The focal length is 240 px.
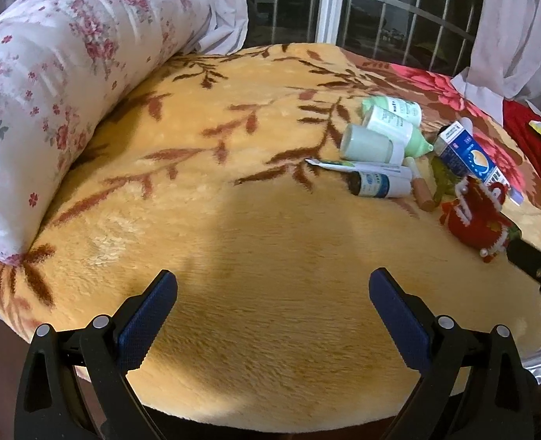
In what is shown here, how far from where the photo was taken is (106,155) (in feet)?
0.765

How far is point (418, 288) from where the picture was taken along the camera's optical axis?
0.134m

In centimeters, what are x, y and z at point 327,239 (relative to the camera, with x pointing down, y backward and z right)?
(1.4, -16.4, 4.0)

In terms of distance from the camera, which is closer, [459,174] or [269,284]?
[269,284]

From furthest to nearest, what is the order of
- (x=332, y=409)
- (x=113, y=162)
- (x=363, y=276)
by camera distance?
1. (x=113, y=162)
2. (x=363, y=276)
3. (x=332, y=409)

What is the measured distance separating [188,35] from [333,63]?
1.107 feet

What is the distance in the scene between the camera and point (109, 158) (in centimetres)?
22.6

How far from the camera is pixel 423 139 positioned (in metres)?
0.251

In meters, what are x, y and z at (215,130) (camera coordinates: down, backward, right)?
(-0.105, -0.264, -0.066)

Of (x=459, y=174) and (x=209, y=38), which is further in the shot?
(x=209, y=38)

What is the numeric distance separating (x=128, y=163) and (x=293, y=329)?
0.212 meters

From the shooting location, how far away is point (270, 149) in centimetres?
24.9

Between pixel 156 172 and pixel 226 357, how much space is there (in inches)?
6.59

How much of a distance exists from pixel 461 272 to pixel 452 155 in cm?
16.8

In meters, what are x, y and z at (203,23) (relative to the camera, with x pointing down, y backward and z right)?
(-0.491, -0.437, -0.172)

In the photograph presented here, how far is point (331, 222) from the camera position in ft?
0.579

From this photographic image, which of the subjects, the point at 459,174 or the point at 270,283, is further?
the point at 459,174

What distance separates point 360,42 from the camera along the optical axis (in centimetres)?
56.7

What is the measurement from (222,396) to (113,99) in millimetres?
340

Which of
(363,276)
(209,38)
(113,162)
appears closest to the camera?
(363,276)

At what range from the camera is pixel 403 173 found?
219 mm

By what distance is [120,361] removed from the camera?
0.056 meters

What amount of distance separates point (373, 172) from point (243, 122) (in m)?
0.162
